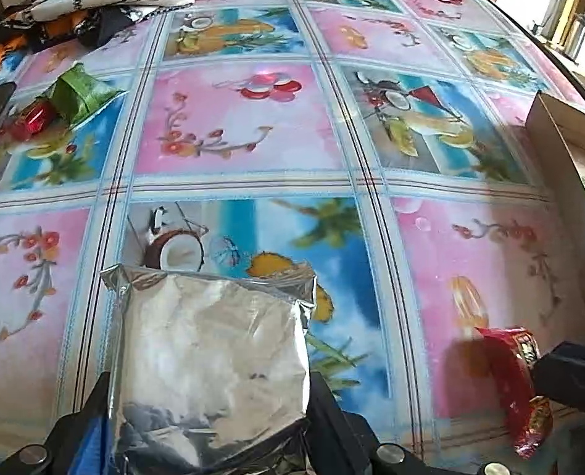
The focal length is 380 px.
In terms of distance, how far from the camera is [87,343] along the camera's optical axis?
6.04 inches

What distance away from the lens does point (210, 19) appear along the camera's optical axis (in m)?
0.352

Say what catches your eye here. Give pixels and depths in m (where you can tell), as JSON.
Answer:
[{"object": "flowered tablecloth", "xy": [232, 124], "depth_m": 0.245}, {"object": "open cardboard box", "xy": [584, 131]}, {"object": "green packet", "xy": [78, 97], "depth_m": 0.223}, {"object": "silver foil snack packet", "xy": [214, 340], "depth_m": 0.099}]

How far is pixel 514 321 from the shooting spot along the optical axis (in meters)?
0.183

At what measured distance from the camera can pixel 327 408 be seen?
0.092m

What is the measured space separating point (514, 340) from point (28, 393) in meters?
0.234

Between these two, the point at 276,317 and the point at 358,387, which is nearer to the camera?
the point at 276,317

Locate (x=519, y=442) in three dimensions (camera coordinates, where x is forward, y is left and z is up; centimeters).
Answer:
(13.8, -11.5, -9.0)

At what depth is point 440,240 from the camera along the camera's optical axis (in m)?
0.206

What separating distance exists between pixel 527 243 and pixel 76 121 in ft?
1.033

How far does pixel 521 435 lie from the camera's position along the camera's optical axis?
5.42 inches

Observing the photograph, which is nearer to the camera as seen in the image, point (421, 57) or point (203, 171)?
point (203, 171)

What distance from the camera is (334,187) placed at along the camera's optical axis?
0.219m

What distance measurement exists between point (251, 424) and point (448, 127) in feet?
0.862

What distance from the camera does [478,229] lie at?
0.215 m

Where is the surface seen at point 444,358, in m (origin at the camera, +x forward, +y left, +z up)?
(0.167, -0.076, -0.055)

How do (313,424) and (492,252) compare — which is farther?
(492,252)

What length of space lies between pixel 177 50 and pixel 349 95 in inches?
6.31
